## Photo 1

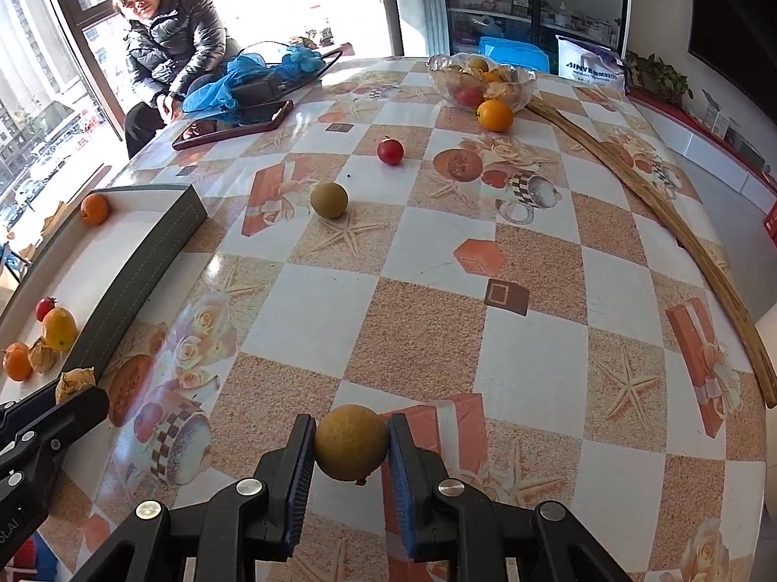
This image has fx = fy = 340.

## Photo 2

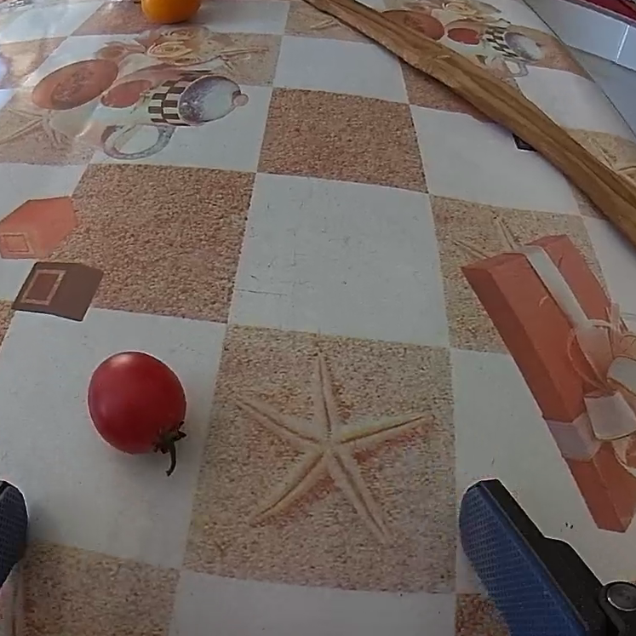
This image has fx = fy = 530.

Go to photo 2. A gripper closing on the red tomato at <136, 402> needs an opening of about two centimetres.
